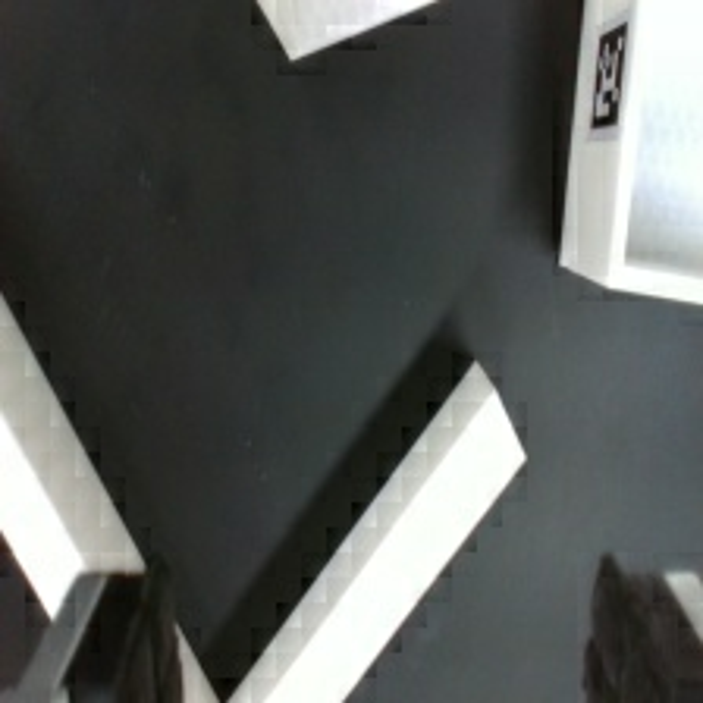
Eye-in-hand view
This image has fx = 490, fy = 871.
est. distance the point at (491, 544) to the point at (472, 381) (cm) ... 4.9
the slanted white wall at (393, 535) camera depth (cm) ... 20.1
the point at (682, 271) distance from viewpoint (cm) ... 21.5
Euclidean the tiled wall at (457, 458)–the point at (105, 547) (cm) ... tiled wall not visible
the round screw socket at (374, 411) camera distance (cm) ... no round screw socket visible
